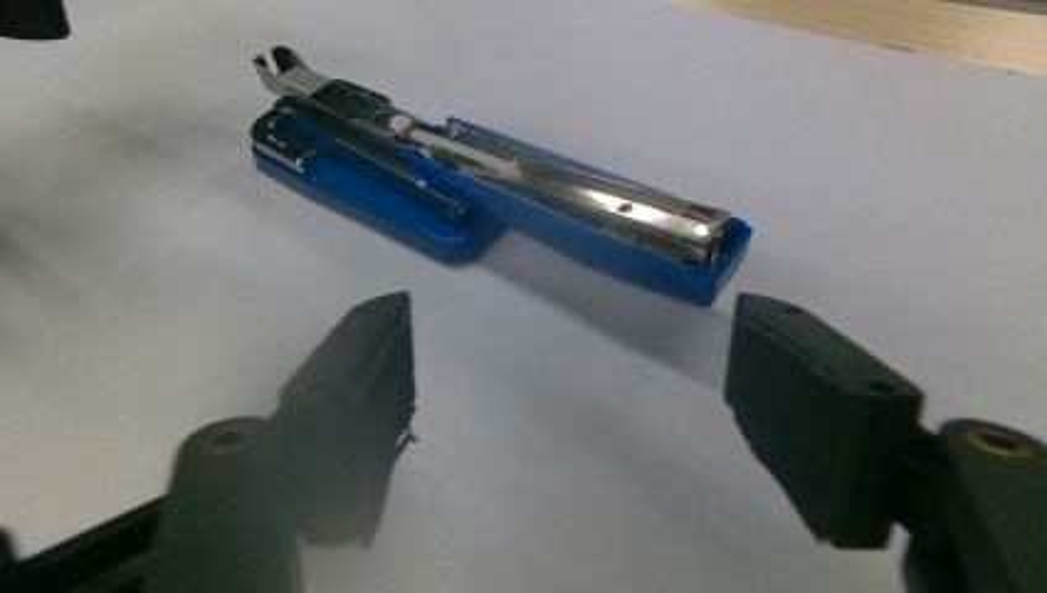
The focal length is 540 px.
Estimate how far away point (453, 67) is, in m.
0.277
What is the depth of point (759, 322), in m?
0.088
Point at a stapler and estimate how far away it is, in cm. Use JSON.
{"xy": [495, 196], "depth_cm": 16.7}
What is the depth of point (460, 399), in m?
0.158
